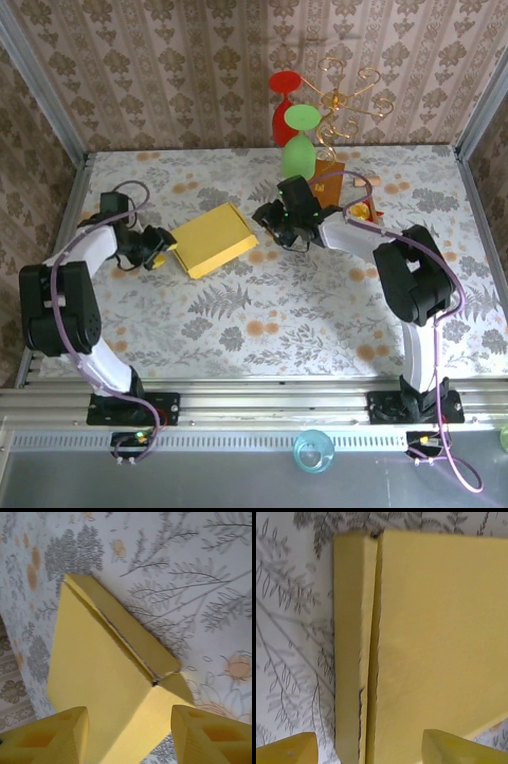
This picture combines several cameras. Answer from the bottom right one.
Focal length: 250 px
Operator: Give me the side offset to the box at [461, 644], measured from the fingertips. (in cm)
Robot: 5.1 centimeters to the right
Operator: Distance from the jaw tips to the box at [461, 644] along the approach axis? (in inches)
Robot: about 2.3 inches
